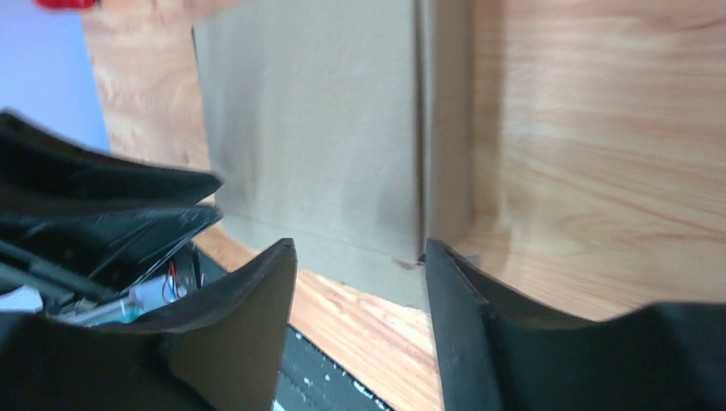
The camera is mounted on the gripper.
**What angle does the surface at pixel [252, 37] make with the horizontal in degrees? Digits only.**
4

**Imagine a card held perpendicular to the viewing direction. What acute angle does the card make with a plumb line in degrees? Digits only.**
43

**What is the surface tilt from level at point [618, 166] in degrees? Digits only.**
0

